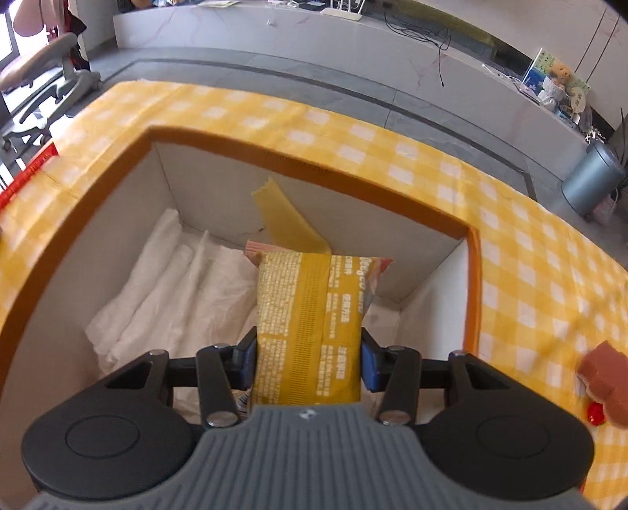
Roughly how far is the surface at (292,223) from the surface at (412,145) in the actual scene? Use cm. Just the number. -> 25.1
Is the surface at (224,76) at a shallower depth than the surface at (558,324)? (yes/no) -> No.
what depth is the surface at (285,321) at
Use cm. Just the number. -> 11.0
